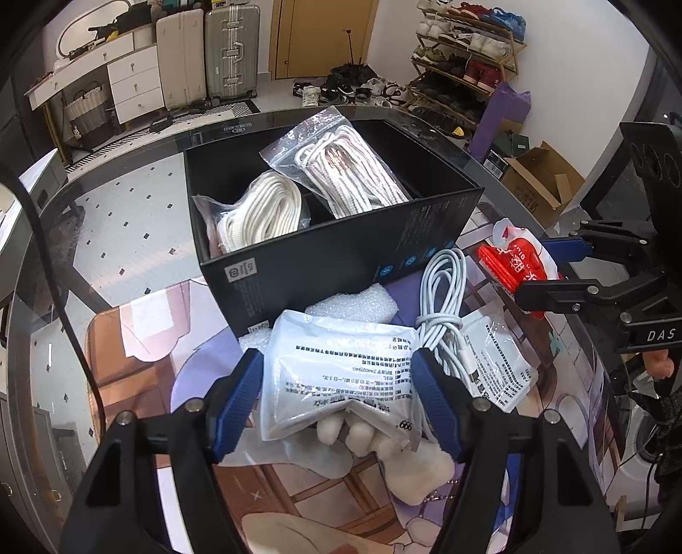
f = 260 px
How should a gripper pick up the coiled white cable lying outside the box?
Grip the bundled middle so it stays coiled.

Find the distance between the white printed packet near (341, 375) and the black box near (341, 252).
I'd say 2.3in.

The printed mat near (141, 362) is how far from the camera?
Roughly 5.0in.

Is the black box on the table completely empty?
No, it has bagged cables inside.

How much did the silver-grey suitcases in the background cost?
Can't tell from the photo.

